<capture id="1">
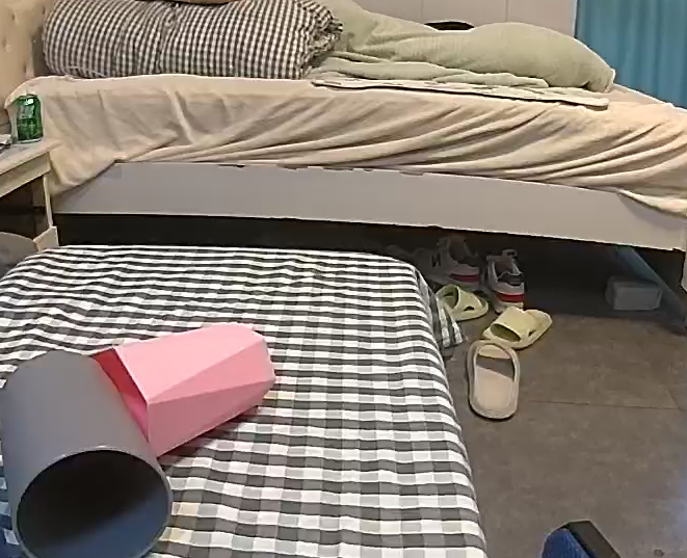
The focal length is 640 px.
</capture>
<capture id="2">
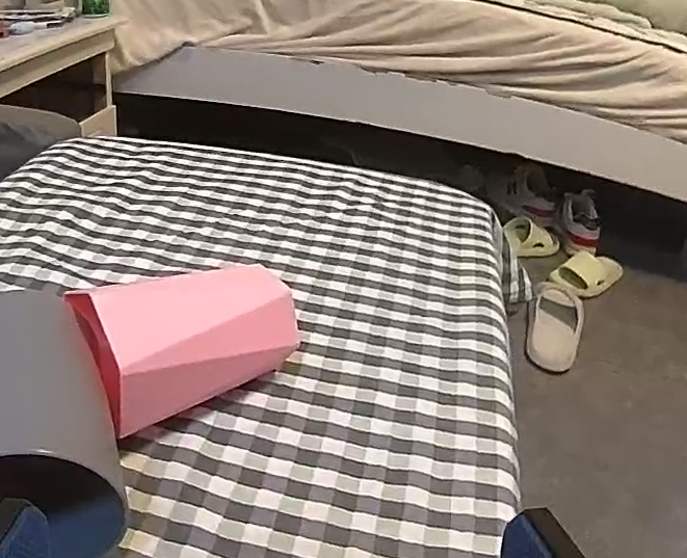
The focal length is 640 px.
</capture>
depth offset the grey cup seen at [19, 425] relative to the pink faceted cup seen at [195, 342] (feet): -0.3
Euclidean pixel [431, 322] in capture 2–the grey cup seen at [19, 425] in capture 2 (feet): 0.8
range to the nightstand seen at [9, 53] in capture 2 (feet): 3.4
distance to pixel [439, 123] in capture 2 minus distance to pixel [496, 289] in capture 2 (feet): 3.3
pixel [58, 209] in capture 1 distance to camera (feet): 5.2
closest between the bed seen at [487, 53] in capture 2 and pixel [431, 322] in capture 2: pixel [431, 322] in capture 2
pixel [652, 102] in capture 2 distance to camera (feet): 4.3
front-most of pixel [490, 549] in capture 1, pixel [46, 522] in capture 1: pixel [46, 522] in capture 1
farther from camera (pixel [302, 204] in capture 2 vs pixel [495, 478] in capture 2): pixel [302, 204] in capture 2
